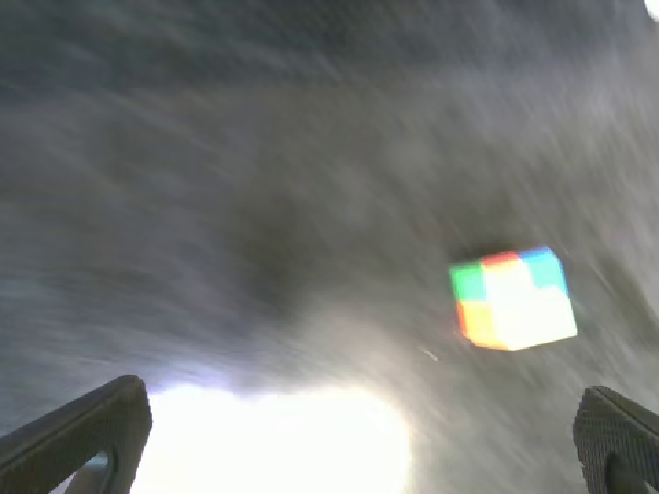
1. What's the remaining forward stroke to the many-coloured cube seen at (514,298)? No need to be exact. Reply in plain English.
The fingertips would draw level with the many-coloured cube seen at (514,298) after a forward move of 16 cm.
2. Q: lateral offset of the many-coloured cube seen at (514,298) from the end effector's fingertips. No need to be exact. Reply in plain English.
Lining my fingers up with the many-coloured cube seen at (514,298) takes a sideways move of 9 cm right.
